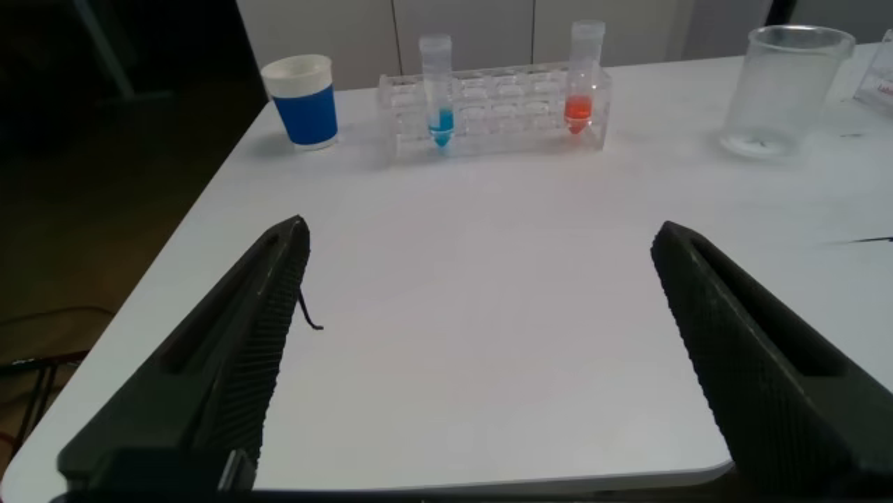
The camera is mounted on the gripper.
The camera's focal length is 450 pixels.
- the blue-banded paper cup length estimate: 11 cm
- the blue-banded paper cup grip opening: 6 cm
